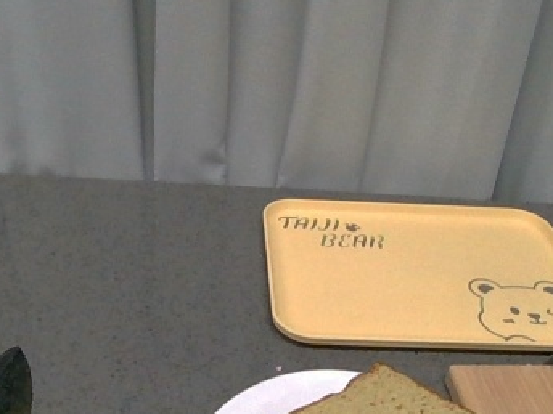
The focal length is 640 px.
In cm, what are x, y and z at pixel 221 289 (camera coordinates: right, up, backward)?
(-5.1, -7.5, -57.6)

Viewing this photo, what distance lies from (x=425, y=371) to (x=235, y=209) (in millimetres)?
289

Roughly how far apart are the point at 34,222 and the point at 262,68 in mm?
286

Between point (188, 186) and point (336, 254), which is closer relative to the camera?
point (336, 254)

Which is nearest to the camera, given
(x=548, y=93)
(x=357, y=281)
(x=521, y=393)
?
(x=521, y=393)

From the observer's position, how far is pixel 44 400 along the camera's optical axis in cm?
43.8

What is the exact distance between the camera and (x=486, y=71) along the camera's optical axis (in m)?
0.701

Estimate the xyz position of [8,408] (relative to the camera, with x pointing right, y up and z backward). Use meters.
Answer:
(-0.038, -0.028, -0.086)

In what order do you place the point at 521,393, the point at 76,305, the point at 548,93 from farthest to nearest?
the point at 548,93 → the point at 76,305 → the point at 521,393

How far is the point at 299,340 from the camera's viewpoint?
52.3 centimetres

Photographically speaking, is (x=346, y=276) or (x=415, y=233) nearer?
(x=346, y=276)

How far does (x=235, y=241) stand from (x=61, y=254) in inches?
6.74

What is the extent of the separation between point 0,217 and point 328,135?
361 millimetres

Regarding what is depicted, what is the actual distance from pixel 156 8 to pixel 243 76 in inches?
4.43

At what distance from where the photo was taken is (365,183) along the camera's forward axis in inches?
30.06

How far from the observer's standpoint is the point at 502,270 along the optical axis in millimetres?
646

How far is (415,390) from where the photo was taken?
390mm

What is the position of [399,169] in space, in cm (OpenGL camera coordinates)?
(14.1, 4.2, -75.8)

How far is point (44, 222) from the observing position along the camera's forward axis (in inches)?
25.49

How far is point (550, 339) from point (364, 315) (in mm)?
161

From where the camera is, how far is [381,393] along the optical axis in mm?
391

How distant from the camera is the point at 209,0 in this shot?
64.7 cm

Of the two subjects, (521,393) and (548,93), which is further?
(548,93)
